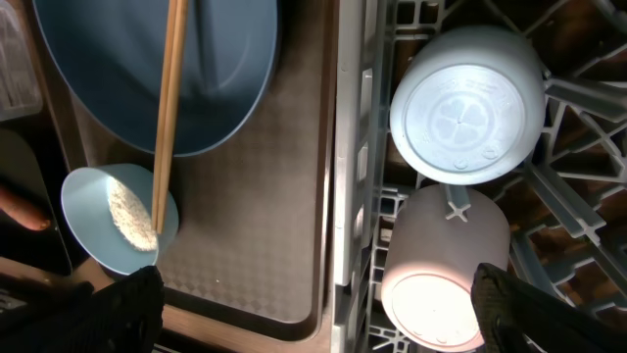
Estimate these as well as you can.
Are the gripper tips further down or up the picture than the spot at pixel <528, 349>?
up

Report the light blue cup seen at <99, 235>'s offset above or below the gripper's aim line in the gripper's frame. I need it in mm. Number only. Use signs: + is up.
-122

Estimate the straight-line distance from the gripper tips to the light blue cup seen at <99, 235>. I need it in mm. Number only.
320

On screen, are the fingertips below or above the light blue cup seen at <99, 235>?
below

